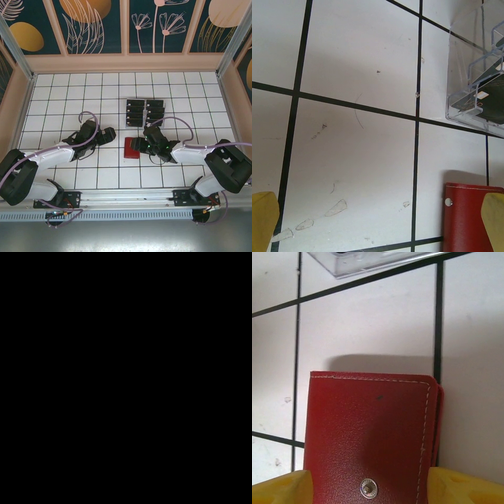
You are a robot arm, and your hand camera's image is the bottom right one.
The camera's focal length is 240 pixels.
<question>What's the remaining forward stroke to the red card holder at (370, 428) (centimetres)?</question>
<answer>The red card holder at (370, 428) lies ahead of the gripper tips, along the gripper axis, by 1.7 cm.</answer>
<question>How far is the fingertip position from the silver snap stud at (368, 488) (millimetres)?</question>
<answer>The silver snap stud at (368, 488) is located 10 mm from the end effector's fingertips.</answer>
